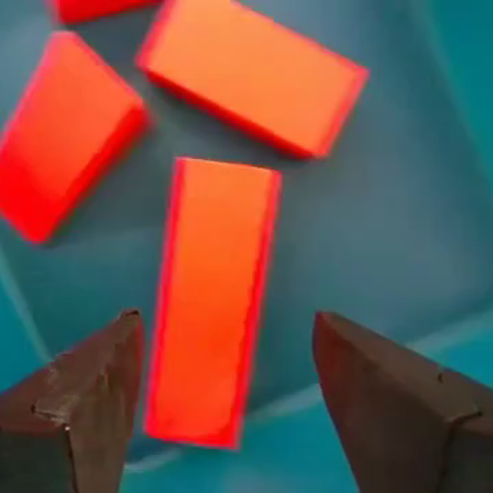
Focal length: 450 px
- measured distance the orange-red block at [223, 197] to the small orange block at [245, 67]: 0.04 metres
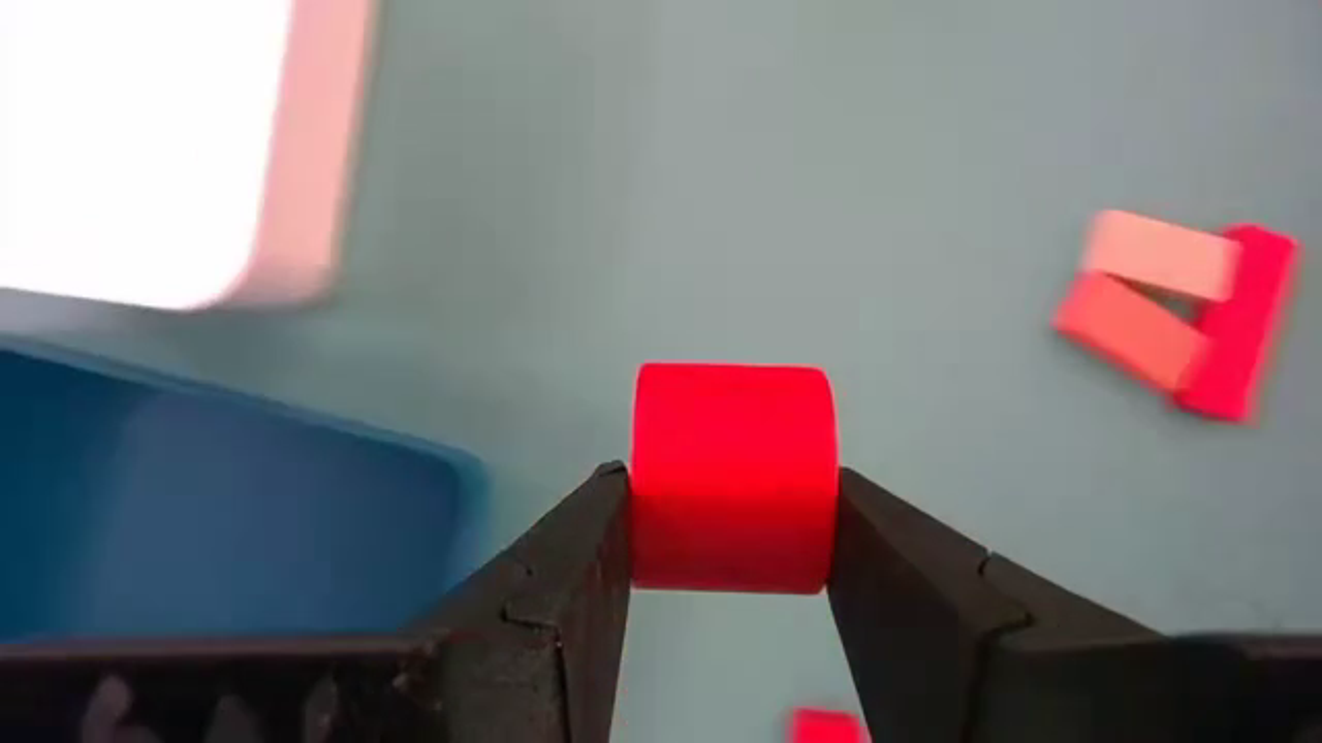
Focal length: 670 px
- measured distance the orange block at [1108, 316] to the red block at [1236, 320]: 0.06 metres
